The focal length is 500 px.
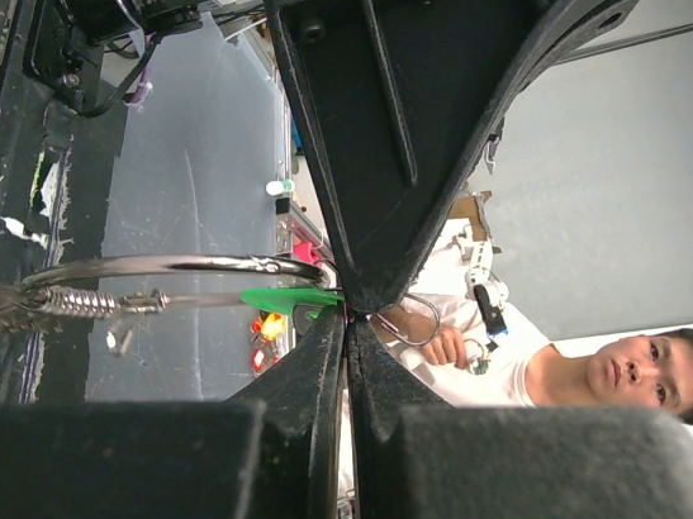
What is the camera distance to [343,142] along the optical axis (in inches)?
4.91

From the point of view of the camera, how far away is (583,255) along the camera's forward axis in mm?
2212

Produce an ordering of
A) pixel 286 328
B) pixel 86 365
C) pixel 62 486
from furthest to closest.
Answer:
pixel 286 328
pixel 86 365
pixel 62 486

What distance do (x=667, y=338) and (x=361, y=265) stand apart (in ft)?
2.634

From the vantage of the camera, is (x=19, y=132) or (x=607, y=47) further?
(x=607, y=47)

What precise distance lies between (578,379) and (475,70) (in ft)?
2.739

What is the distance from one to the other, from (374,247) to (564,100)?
8.494ft

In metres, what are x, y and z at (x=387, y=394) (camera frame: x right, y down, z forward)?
(0.007, 0.022, 0.083)

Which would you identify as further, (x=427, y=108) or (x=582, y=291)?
(x=582, y=291)

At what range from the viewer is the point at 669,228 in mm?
2145

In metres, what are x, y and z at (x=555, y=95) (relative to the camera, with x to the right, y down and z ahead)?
(1.013, -0.795, 2.386)

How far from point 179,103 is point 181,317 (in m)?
0.267

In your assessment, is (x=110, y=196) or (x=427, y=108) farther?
(x=110, y=196)

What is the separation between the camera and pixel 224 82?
0.745 m

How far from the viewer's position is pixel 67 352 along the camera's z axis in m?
0.391

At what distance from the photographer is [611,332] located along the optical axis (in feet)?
6.962

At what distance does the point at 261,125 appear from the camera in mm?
858

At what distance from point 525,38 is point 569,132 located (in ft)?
8.212

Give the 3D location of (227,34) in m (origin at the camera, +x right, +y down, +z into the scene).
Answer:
(-0.186, -0.352, 0.771)

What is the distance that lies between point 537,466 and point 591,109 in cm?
266.7

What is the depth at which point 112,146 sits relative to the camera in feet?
1.581

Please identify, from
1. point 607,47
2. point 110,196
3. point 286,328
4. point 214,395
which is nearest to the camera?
point 110,196

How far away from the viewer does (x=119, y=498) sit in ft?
0.100
